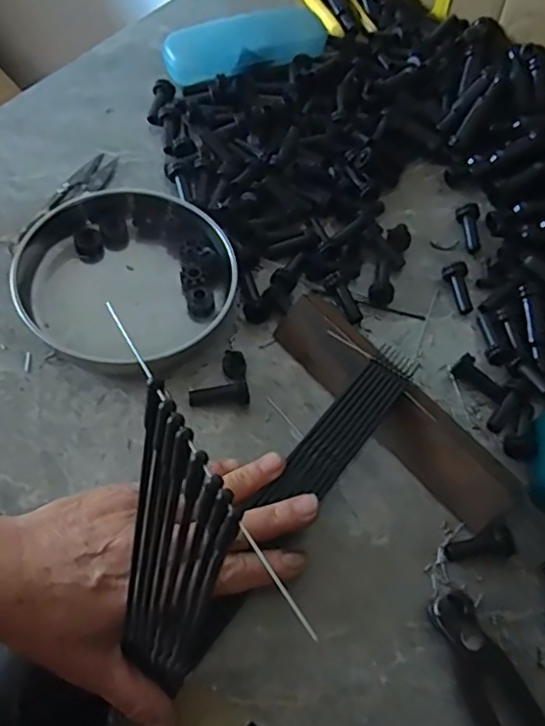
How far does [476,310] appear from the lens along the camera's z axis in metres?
0.43

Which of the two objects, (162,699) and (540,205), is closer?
(162,699)

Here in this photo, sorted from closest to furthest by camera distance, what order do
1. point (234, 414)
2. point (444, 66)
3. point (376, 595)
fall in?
point (376, 595)
point (234, 414)
point (444, 66)

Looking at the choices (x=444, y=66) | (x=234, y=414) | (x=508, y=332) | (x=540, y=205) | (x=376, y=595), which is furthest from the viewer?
(x=444, y=66)

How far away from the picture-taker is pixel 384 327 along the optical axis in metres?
0.42

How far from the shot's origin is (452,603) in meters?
0.31

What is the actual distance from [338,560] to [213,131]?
1.135ft

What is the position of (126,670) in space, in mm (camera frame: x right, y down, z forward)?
(-72, 153, 285)

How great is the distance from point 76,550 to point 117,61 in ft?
1.42

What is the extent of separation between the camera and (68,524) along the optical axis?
301 millimetres

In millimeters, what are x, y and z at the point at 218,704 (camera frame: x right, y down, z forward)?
(-88, 565, 944)

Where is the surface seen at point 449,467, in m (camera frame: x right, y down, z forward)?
(0.108, 0.064, 0.351)

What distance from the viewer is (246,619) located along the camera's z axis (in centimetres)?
31.4

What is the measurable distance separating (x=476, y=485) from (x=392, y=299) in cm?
14.6

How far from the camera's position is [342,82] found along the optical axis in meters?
0.52

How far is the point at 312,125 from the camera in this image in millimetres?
501

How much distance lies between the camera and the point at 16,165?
1.515ft

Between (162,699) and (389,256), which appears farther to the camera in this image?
(389,256)

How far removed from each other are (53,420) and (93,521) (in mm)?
87

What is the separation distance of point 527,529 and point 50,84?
51.6 cm

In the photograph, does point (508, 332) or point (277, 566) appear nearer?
point (277, 566)

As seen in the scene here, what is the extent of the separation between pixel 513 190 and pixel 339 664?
379 millimetres

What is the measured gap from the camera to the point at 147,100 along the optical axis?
506mm
